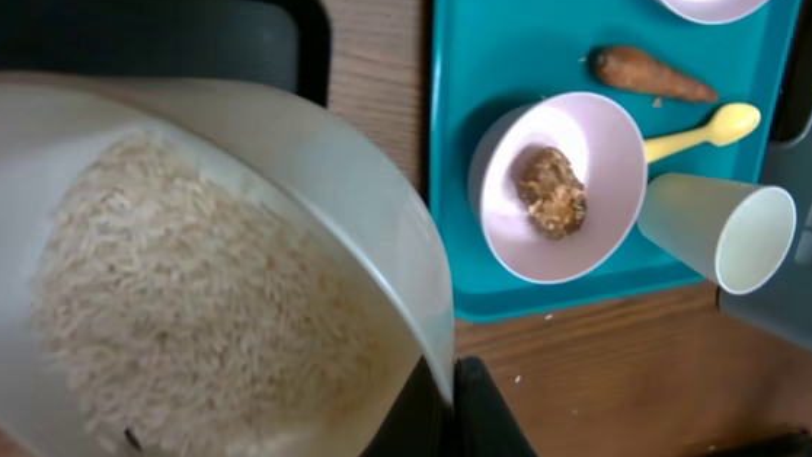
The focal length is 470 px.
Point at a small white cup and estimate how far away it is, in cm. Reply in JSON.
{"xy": [719, 221], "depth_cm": 29.9}
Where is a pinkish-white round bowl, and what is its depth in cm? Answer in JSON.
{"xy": [576, 121], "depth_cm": 30.1}
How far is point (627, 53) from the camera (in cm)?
30.4
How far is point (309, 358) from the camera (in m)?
0.12
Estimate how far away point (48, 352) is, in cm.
10.1
